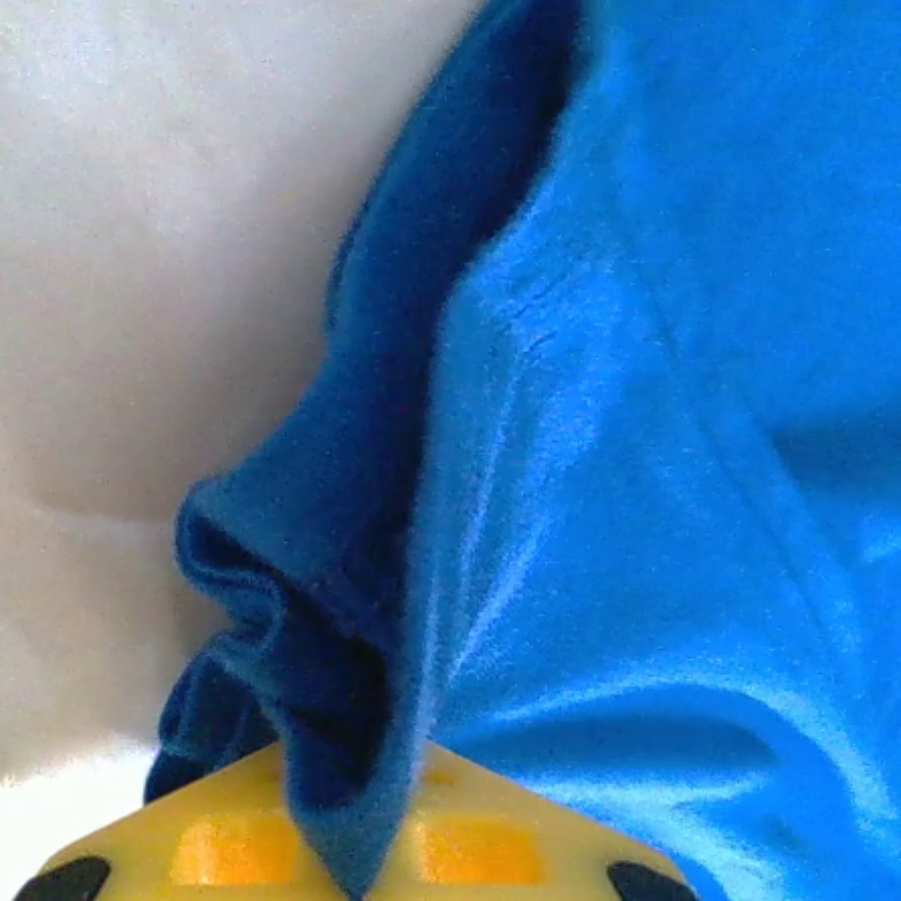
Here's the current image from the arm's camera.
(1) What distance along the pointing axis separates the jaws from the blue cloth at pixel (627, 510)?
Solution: Roughly 41 mm
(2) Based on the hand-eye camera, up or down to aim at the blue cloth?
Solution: Up
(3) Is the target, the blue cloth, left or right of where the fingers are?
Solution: Right
